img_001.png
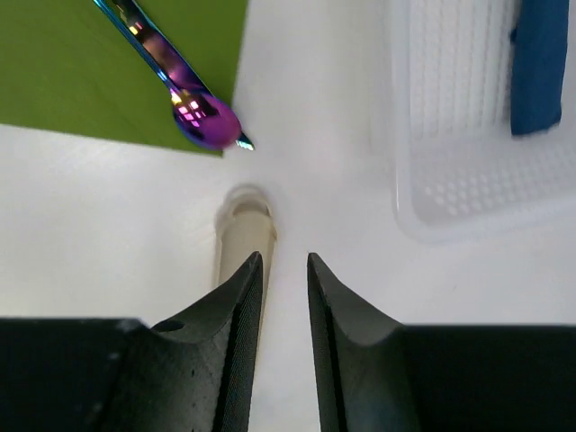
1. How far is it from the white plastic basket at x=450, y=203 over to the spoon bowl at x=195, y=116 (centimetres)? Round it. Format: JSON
{"value_cm": 20}
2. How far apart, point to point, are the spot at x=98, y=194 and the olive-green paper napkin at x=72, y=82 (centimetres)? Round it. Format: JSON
{"value_cm": 8}
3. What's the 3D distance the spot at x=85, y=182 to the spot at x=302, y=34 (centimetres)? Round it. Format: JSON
{"value_cm": 19}
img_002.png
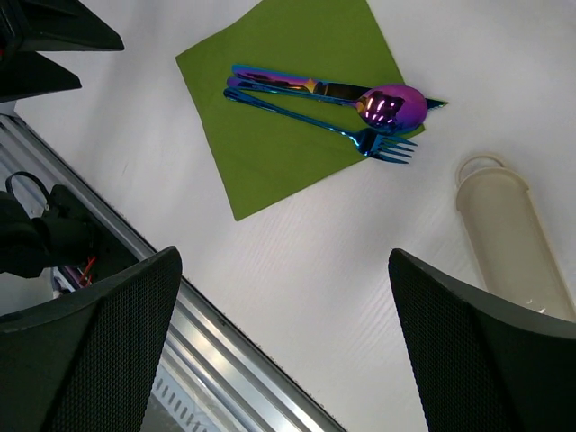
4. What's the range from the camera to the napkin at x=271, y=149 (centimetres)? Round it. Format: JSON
{"value_cm": 35}
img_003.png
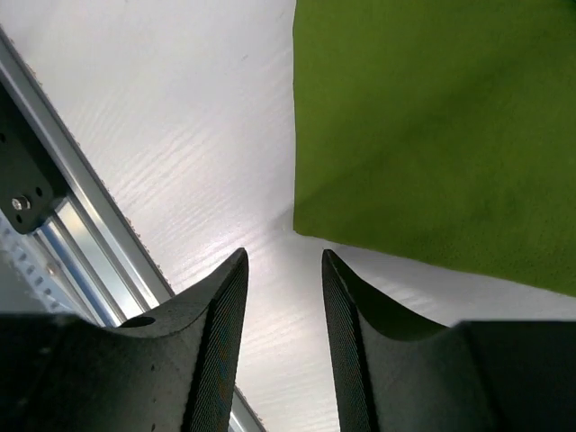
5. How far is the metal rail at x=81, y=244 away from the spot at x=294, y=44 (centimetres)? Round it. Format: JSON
{"value_cm": 19}
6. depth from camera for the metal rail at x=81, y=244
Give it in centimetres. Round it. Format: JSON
{"value_cm": 23}
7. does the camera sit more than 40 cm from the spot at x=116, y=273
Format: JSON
{"value": false}
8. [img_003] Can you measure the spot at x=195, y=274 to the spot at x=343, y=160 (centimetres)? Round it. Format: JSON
{"value_cm": 11}
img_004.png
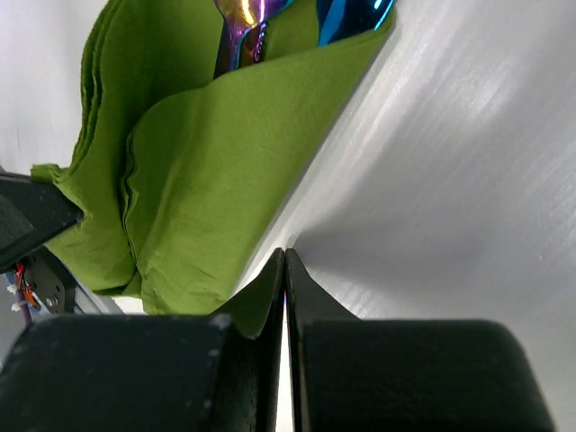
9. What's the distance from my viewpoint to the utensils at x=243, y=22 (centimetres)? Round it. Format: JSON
{"value_cm": 12}
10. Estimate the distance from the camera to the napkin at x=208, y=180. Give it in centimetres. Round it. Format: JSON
{"value_cm": 14}
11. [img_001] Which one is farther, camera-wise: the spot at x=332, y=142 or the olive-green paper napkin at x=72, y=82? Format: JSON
{"value": "spot at x=332, y=142"}
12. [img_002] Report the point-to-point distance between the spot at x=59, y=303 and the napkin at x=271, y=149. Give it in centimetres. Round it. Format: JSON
{"value_cm": 28}
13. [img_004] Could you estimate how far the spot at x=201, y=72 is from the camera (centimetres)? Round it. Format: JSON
{"value_cm": 13}
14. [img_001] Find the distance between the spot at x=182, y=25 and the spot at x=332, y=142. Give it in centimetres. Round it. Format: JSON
{"value_cm": 14}
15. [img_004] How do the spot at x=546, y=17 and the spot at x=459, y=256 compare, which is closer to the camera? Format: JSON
{"value": "spot at x=546, y=17"}
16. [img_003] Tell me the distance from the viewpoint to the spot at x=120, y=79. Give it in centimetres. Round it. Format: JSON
{"value_cm": 17}
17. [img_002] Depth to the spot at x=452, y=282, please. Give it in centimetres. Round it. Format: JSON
{"value_cm": 11}
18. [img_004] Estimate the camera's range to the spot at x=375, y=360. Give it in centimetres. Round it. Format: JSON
{"value_cm": 3}
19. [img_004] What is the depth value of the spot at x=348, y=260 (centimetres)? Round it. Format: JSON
{"value_cm": 14}
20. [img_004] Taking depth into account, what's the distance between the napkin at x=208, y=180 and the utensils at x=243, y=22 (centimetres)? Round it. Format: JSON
{"value_cm": 6}
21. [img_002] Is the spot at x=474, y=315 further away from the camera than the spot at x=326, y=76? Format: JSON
{"value": false}
